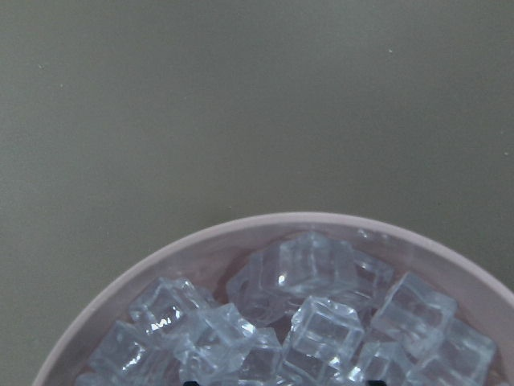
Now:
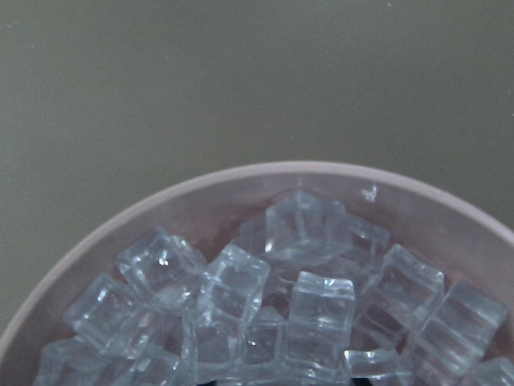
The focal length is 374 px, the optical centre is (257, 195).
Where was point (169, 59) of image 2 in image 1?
[188, 97]
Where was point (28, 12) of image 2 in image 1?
[58, 51]
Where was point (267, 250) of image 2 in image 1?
[280, 282]
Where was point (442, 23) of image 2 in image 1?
[442, 67]
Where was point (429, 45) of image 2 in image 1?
[430, 87]
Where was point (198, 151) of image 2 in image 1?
[214, 183]
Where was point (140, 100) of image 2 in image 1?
[161, 134]
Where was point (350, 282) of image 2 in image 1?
[355, 313]
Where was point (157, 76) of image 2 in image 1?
[177, 113]
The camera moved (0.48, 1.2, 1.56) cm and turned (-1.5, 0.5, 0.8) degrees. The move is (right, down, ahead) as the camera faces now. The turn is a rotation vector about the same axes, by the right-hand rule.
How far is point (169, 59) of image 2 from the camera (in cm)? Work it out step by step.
Same point in image 1: (188, 97)
Lens distortion: small
Corrected for the turn = (188, 97) rotated by (1.5, -0.5, -0.8) degrees = (183, 87)
Parallax in y = 87 − 59 = 28 px
Pixels from centre = 87 − 195 = -108 px
Depth = (focal length × move down − pixels from centre × move ahead) / parallax = (374 × 1.2 − (-108) × 1.56) / 28 = (448.8 − (-168.48)) / 28 = 617.28 / 28 = 22.0 cm
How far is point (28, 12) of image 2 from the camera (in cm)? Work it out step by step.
Same point in image 1: (58, 51)
Lens distortion: small
Corrected for the turn = (58, 51) rotated by (1.5, -0.5, -0.8) degrees = (50, 42)
Parallax in y = 42 − 12 = 30 px
Pixels from centre = 42 − 195 = -153 px
Depth = (focal length × move down − pixels from centre × move ahead) / parallax = (374 × 1.2 − (-153) × 1.56) / 30 = (448.8 − (-238.68)) / 30 = 687.48 / 30 = 22.9 cm
